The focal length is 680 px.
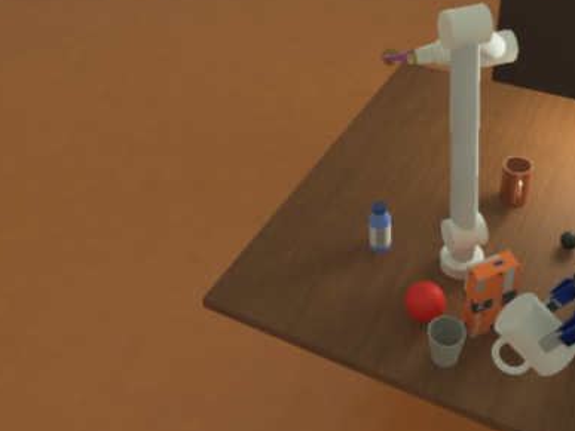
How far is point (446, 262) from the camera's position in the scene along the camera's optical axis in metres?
1.403

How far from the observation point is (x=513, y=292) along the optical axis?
1.249 meters

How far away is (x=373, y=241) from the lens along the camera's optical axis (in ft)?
4.834

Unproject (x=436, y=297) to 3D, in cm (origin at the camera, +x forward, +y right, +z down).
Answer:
(130.0, 28.5, 15.9)

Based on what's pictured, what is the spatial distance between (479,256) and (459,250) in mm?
63

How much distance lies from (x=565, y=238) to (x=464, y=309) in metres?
0.311

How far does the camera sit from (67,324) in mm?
2429

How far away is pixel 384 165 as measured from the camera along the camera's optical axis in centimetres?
170.1

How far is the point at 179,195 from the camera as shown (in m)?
2.864

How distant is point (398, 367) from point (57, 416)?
131.0cm

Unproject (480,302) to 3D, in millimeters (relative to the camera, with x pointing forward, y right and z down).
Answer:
(1235, 354, 160)

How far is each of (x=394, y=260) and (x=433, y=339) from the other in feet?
0.791

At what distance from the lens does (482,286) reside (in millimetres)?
1203

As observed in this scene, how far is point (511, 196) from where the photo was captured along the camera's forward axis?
1.524m
